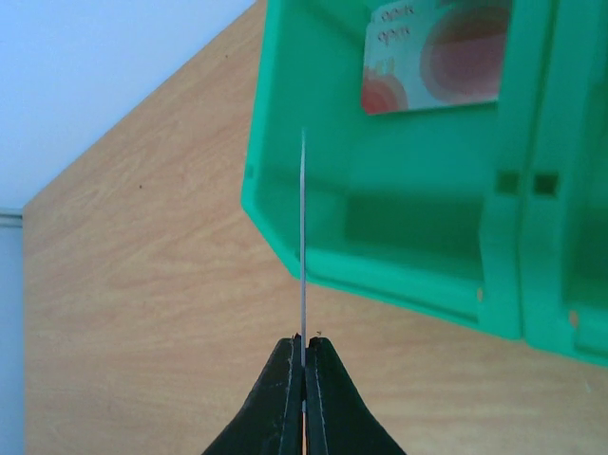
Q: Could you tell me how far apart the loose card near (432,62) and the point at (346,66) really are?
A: 0.047 m
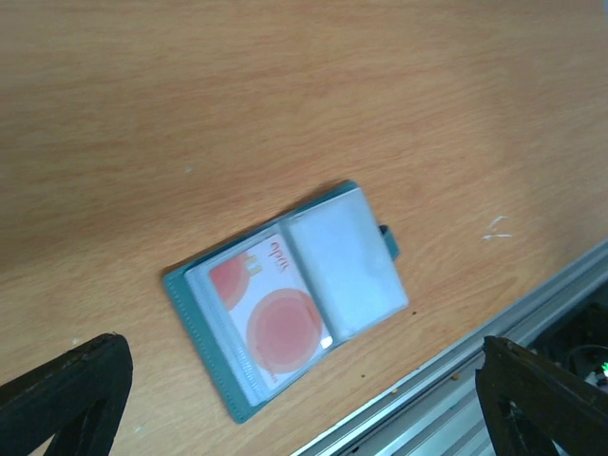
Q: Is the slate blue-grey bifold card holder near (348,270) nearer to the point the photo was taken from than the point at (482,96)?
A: Yes
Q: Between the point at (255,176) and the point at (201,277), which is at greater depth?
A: The point at (255,176)
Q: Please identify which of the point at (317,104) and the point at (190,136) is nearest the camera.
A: The point at (190,136)
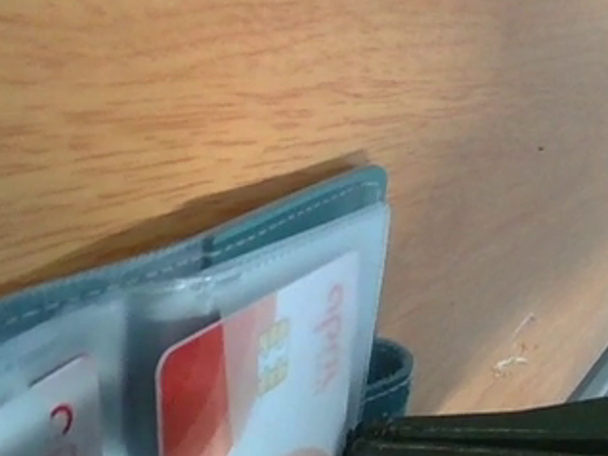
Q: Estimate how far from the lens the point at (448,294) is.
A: 0.218 m
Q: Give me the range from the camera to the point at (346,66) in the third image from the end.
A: 0.213 m
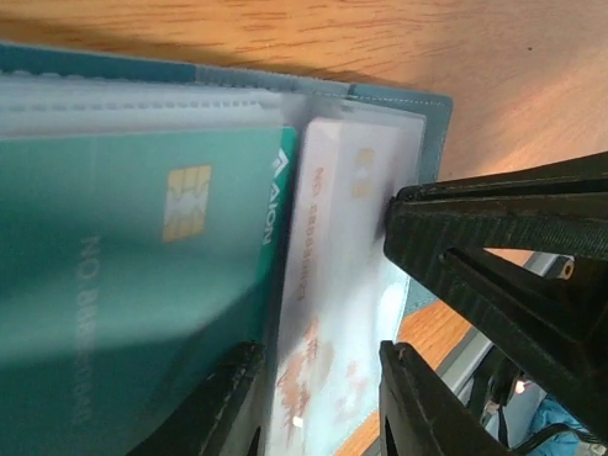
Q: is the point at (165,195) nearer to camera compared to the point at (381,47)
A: Yes
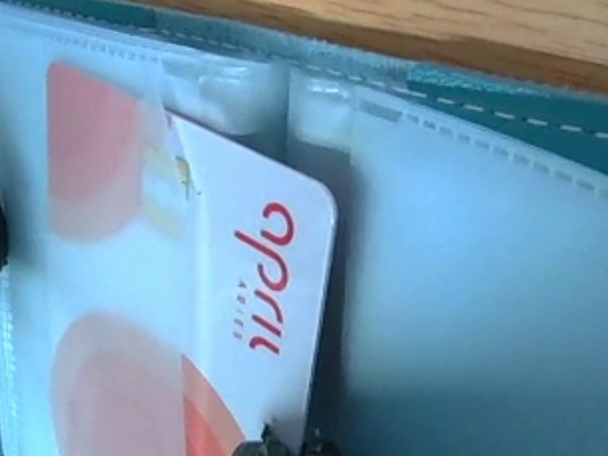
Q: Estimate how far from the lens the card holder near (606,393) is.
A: 0.070 m
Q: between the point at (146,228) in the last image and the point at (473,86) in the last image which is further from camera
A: The point at (146,228) in the last image
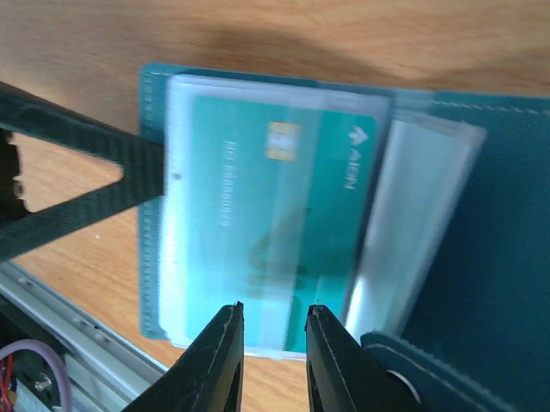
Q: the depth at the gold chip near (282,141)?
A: 0.094 m
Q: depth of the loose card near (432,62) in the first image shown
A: 0.197 m
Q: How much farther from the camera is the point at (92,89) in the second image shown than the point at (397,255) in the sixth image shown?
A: 0.120 m
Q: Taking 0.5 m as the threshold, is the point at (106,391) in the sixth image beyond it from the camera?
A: No
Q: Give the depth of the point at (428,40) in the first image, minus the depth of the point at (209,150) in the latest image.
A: 0.099 m
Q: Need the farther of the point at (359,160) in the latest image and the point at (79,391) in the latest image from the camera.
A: The point at (79,391) in the latest image
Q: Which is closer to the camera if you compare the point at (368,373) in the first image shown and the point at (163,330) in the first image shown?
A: The point at (368,373) in the first image shown
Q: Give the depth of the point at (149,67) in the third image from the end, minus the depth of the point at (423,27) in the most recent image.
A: -0.026 m
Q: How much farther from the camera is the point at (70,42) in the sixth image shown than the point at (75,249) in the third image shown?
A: 0.085 m
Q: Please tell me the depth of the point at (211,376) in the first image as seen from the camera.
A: 0.309 m
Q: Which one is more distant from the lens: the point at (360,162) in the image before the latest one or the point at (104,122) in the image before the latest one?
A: The point at (104,122) in the image before the latest one
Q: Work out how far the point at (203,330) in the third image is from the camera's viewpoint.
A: 0.103 m
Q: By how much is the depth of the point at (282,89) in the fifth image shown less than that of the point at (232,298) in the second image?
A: 0.139 m
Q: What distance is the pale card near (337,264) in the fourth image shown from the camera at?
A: 0.107 m
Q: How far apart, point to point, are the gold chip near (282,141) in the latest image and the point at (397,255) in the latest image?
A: 0.044 m
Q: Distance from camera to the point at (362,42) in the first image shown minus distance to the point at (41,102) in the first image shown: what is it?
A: -0.173 m
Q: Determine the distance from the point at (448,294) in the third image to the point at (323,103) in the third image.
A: 0.098 m
